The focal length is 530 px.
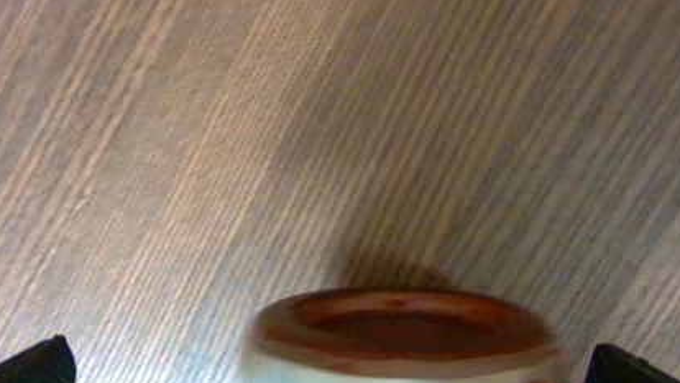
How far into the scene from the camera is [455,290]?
0.146 metres

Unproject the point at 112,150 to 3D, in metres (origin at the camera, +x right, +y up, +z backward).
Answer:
(-0.071, 0.013, -0.164)

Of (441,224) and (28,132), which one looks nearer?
(441,224)

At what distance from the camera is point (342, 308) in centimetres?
13.2

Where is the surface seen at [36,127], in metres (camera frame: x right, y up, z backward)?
(-0.098, 0.021, -0.168)

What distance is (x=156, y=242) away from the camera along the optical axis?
0.529 ft

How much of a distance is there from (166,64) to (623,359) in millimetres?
139

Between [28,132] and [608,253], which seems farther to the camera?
[28,132]

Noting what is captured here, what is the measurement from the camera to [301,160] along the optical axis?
0.153 metres

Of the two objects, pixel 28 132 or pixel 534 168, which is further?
pixel 28 132

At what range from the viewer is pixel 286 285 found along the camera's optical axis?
6.04 inches

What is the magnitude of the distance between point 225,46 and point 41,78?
0.207ft

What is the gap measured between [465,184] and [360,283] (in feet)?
0.130

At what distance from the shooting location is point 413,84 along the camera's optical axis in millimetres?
148

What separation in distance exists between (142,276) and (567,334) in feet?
0.401

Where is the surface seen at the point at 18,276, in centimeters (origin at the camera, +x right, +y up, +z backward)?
(-10.3, -2.7, -16.9)

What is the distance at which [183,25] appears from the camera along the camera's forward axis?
159 millimetres

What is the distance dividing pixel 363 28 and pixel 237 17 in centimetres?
3.8

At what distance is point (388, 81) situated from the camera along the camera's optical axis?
14.9cm

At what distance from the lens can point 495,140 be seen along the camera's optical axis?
14.4cm

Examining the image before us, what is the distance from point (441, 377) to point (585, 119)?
0.083 m
